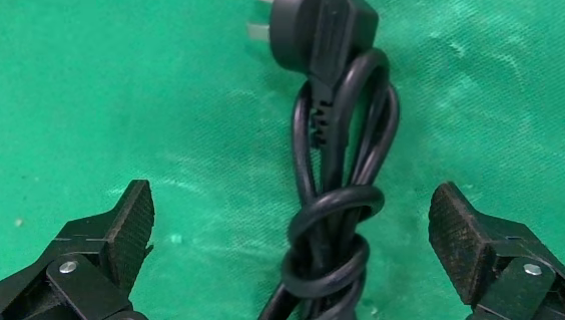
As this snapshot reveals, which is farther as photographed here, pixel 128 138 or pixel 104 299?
pixel 128 138

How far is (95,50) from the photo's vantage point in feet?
0.572

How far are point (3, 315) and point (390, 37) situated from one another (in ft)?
0.476

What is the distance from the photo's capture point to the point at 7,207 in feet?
0.616

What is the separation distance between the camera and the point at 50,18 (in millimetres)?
173

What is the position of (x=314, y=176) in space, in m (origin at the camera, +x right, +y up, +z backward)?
(0.011, -0.006, -0.153)

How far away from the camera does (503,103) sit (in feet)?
0.544

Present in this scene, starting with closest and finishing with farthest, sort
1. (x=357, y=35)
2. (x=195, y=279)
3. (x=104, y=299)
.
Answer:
(x=104, y=299), (x=357, y=35), (x=195, y=279)

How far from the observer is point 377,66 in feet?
0.459

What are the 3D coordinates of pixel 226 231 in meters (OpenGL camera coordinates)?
(-0.023, -0.029, -0.179)

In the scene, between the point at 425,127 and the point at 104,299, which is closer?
the point at 104,299

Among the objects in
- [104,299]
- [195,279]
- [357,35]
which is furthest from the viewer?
[195,279]

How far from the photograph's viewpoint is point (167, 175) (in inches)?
6.98

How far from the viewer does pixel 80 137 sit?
179 millimetres

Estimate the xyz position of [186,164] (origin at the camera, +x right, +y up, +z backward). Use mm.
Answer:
(-39, -2, -176)

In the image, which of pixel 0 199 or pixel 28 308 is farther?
pixel 0 199

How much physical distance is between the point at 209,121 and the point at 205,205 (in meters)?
0.034

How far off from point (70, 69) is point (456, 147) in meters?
0.157

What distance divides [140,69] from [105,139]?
1.29 inches

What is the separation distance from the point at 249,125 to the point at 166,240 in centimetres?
6.1

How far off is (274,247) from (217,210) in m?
0.028

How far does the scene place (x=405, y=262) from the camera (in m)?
0.179

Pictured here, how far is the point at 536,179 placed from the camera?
169 millimetres
